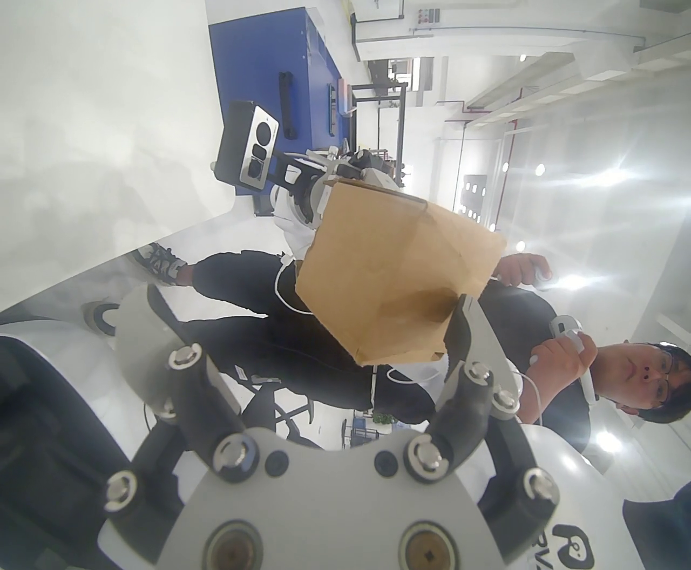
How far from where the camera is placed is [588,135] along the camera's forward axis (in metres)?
4.257

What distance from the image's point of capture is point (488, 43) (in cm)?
406.5

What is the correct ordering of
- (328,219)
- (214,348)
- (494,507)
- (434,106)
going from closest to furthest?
(494,507), (328,219), (214,348), (434,106)

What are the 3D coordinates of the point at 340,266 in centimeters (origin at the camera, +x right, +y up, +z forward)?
(0.3, 1.0, 14.2)

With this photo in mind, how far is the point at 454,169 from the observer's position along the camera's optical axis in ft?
21.998

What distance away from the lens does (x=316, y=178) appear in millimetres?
290

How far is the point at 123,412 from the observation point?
2.159 feet

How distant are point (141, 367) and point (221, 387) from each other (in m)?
0.025

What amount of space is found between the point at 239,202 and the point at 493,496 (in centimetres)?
204.9

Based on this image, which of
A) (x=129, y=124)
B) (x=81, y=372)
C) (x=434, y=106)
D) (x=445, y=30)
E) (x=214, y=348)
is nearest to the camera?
(x=129, y=124)

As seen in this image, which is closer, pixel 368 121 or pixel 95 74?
pixel 95 74

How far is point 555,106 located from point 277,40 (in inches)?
279.02

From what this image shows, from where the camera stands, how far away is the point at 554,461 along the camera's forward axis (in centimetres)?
24.5

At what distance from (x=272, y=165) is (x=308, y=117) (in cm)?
43.8

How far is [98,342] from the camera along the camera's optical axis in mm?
619

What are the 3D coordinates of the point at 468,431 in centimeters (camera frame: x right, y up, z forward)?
(3.3, -3.6, 6.2)

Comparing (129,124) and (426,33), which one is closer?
(129,124)

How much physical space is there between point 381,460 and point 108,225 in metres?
0.409

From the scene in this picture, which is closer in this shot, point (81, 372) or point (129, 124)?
point (129, 124)

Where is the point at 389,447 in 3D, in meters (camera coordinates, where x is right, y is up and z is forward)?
(0.013, -0.040, 0.062)

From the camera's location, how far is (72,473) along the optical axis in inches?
20.88

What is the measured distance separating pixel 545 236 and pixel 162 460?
6.875 metres

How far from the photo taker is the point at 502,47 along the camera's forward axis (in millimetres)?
4061
